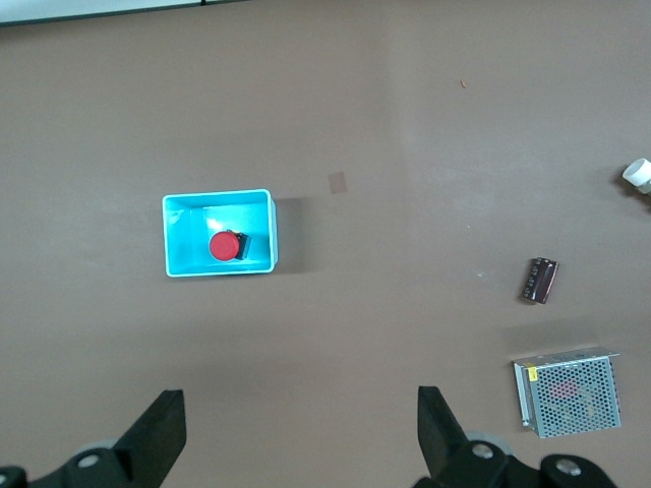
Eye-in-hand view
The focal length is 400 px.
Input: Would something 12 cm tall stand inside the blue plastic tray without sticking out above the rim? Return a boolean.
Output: false
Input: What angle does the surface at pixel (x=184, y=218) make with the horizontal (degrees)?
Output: 83
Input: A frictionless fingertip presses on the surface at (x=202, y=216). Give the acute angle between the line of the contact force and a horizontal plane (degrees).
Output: 88
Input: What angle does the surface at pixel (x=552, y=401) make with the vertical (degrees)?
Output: 87
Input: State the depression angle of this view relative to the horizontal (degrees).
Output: 87
